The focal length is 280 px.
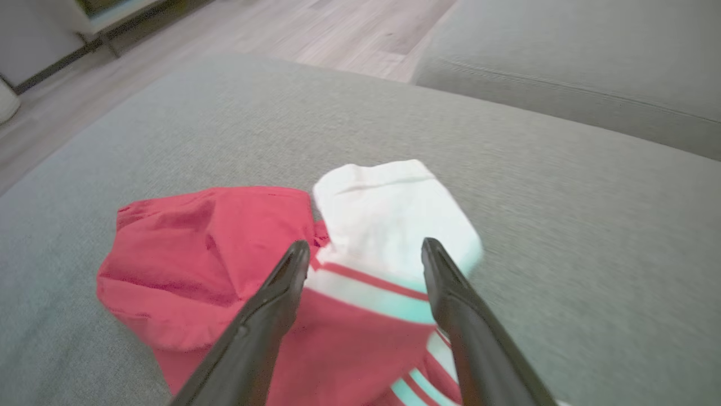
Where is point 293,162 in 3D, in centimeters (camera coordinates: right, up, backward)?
(-6.1, 5.7, -25.1)

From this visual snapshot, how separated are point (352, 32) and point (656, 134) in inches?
49.11

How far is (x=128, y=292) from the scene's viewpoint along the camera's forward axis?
16.1 centimetres

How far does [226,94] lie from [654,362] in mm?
454

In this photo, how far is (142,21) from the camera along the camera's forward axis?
1697mm

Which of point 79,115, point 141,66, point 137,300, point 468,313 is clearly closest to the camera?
point 468,313

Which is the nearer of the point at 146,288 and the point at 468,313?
the point at 468,313

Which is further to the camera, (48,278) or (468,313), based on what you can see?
(48,278)

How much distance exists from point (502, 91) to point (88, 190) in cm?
51.6

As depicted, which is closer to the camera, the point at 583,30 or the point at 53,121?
the point at 583,30

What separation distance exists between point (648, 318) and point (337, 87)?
33.9 cm

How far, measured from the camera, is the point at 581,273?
6.46 inches

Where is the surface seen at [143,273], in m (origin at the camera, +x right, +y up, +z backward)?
(-0.144, -0.031, -0.182)

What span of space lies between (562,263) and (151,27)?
7.760 ft

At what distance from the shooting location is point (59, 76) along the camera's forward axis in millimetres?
1431

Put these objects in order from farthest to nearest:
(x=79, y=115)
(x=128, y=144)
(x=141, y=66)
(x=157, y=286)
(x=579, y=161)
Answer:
(x=141, y=66) > (x=79, y=115) > (x=128, y=144) > (x=579, y=161) > (x=157, y=286)

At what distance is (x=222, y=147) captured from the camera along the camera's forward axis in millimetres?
279

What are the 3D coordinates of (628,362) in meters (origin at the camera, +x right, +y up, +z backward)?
(0.138, -0.070, -0.136)

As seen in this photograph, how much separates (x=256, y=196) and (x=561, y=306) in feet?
0.677

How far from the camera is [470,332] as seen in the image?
0.070 meters

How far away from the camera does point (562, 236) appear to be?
0.587 ft

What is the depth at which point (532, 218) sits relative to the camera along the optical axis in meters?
0.189

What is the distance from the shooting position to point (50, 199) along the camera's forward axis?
0.288 meters
